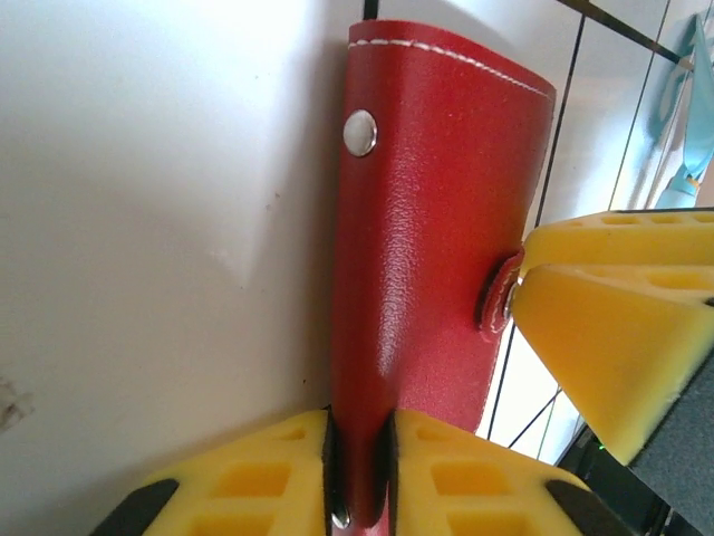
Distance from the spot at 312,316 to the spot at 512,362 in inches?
5.3

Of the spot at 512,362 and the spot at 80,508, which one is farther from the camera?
spot at 512,362

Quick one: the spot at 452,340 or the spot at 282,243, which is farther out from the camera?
spot at 452,340

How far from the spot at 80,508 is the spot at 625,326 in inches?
3.8

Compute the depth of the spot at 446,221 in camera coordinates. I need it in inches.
3.3

